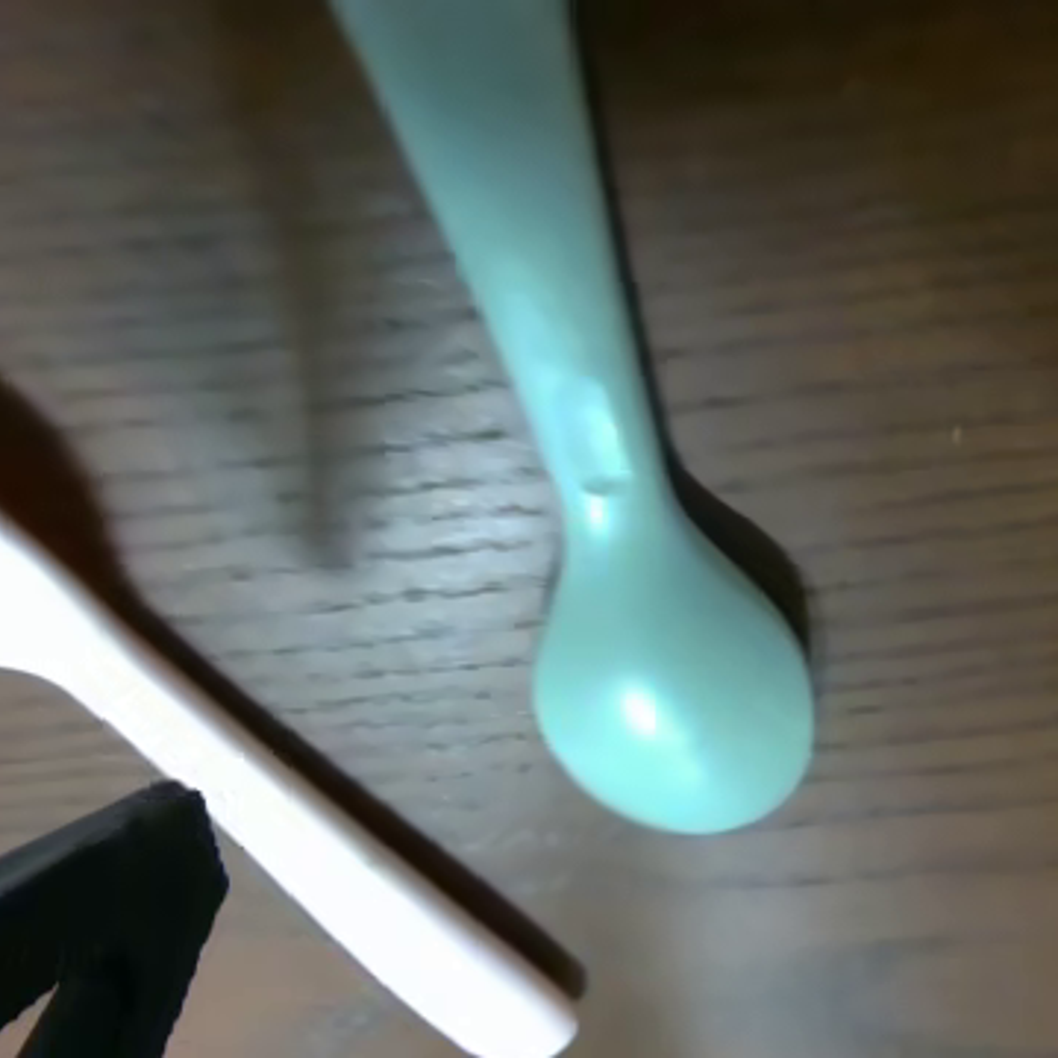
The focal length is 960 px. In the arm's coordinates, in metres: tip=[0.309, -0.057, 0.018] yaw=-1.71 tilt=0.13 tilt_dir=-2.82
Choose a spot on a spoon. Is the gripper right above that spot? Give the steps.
Spoon: at (606, 504)
Where the gripper would land: (647, 720)
Offset right in the image ≈ -0.004 m
Offset up in the image ≈ 0.028 m
Image right, in the arm's axes = (cos(yaw), sin(yaw)) = (cos(-1.71), sin(-1.71)) = (-0.139, -0.990)
Image up, in the arm's axes = (-sin(yaw), cos(yaw)) = (0.990, -0.139)
Move = offset right × image right + offset up × image up = -0.004 × (-0.139, -0.990) + 0.028 × (0.990, -0.139) = (0.028, 0.000) m
Target = tip + move = (0.309, -0.057) + (0.028, 0.000) = (0.337, -0.057) m
Length of the move = √(0.028² + 0.000²) = 0.028 m
Lined up (within 0.02 m)? 0.028 ≥ 0.02, so no
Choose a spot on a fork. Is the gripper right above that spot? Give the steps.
Fork: at (110, 677)
Where the gripper would land: (647, 720)
Offset right in the image ≈ -0.065 m
Offset up in the image ≈ 0.003 m
Image right, in the arm's axes = (cos(yaw), sin(yaw)) = (cos(-1.71), sin(-1.71)) = (-0.139, -0.990)
Image up, in the arm's axes = (-sin(yaw), cos(yaw)) = (0.990, -0.139)
Move = offset right × image right + offset up × image up = -0.065 × (-0.139, -0.990) + 0.003 × (0.990, -0.139) = (0.012, 0.064) m
Target = tip + move = (0.309, -0.057) + (0.012, 0.064) = (0.321, 0.007) m
Length of the move = √(0.012² + 0.064²) = 0.065 m
Lined up (within 0.02 m)? 0.065 ≥ 0.02, so no
